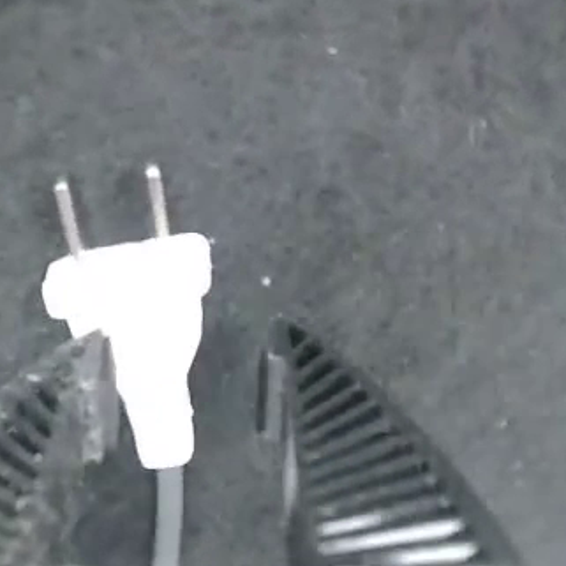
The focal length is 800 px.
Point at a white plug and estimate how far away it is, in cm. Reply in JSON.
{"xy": [138, 291], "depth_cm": 11.9}
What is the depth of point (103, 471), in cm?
13.6
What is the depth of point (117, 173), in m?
0.118
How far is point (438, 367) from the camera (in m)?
0.142
